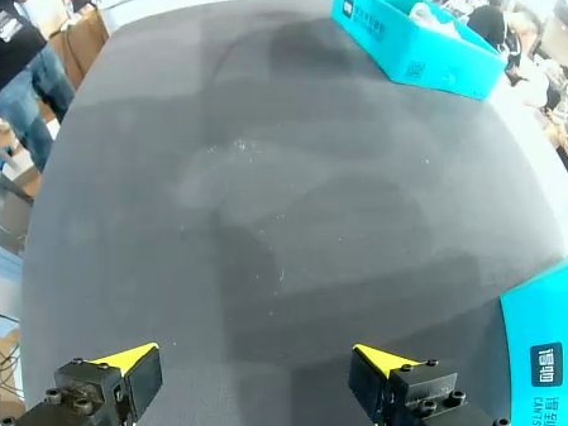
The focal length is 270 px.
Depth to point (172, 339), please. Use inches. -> 8.6 inches
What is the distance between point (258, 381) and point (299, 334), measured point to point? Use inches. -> 2.3 inches
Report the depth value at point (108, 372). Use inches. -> 2.1 inches
